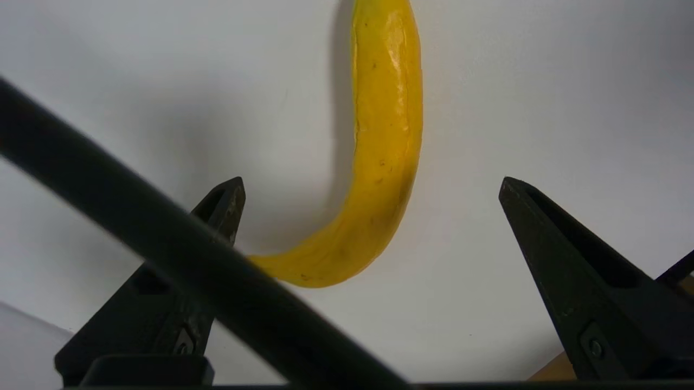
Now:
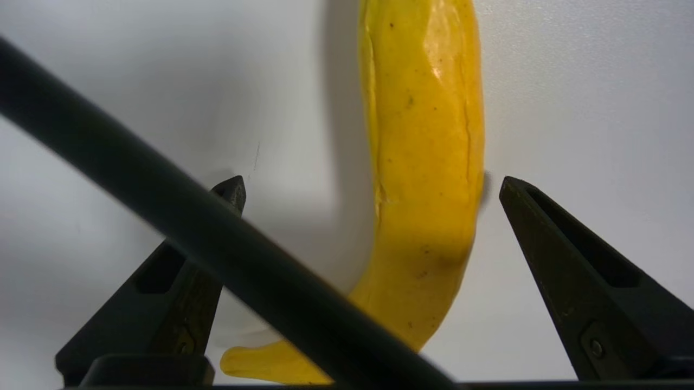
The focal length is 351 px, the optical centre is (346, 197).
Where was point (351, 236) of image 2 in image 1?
[340, 173]
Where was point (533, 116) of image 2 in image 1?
[462, 95]
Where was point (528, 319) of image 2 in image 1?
[467, 254]
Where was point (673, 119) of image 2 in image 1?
[551, 104]
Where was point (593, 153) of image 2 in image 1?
[503, 123]
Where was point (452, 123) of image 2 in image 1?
[397, 81]
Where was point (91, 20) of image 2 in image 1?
[196, 14]
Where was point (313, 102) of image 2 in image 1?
[323, 74]
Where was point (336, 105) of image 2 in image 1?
[337, 78]
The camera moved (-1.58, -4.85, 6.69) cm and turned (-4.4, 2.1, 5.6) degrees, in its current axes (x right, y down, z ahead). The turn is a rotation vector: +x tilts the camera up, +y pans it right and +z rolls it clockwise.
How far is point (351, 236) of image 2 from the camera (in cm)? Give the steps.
Match in image 1: (340, 173)
Lens distortion: small
Without the rotation = (340, 173) rotated by (4.4, -2.1, -5.6) degrees = (323, 147)
Disparity in y = 147 - 236 = -89 px
Pixels from centre = 147 - 197 = -50 px
Depth = (focal length * move down - pixels from centre * move ahead) / disparity = (351 * (-4.85) - (-50) * 6.69) / (-89) = (-1702.35 - (-334.5)) / (-89) = -1367.85 / (-89) = 15.4 cm
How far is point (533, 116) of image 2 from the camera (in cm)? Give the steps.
Match in image 1: (462, 95)
Lens distortion: small
Without the rotation = (462, 95) rotated by (4.4, -2.1, -5.6) degrees = (439, 56)
Disparity in x = 439 - 533 = -94 px
Pixels from centre = 439 - 346 = 93 px
Depth = (focal length * move right - pixels from centre * move ahead) / disparity = (351 * (-1.58) - 93 * 6.69) / (-94) = (-554.58 - 622.17) / (-94) = -1176.75 / (-94) = 12.5 cm
